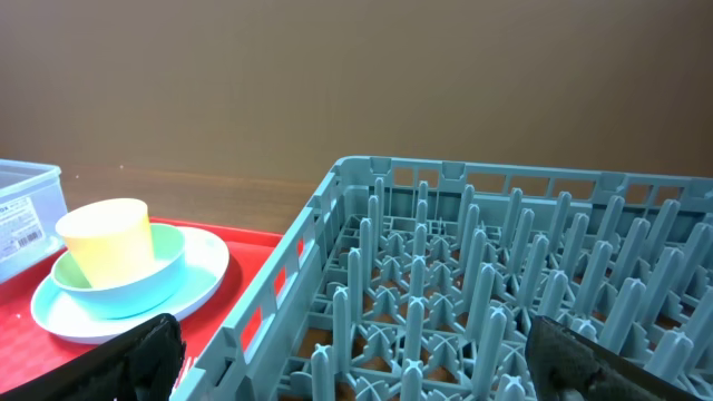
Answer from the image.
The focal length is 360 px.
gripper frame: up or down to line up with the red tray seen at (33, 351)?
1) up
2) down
2)
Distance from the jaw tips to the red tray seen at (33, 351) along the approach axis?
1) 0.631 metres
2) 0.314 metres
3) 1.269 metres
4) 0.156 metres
4)
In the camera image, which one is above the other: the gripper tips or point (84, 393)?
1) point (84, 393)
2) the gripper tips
2)
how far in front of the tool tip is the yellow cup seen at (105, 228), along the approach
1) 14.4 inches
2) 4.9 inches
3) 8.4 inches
3)
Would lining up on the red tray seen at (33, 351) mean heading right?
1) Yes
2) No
2)
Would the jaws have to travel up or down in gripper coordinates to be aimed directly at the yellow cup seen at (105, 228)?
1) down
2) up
1)
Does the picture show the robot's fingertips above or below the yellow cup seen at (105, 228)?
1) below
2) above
1)
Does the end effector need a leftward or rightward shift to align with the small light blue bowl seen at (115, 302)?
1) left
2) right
1)
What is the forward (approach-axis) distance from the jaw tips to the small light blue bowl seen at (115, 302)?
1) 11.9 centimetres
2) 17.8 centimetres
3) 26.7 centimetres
2)
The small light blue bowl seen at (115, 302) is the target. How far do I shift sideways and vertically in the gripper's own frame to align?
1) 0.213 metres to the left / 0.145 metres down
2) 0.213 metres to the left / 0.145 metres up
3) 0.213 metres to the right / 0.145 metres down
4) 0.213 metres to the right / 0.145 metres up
1)
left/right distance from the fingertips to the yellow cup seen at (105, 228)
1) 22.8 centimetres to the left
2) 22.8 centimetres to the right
1)
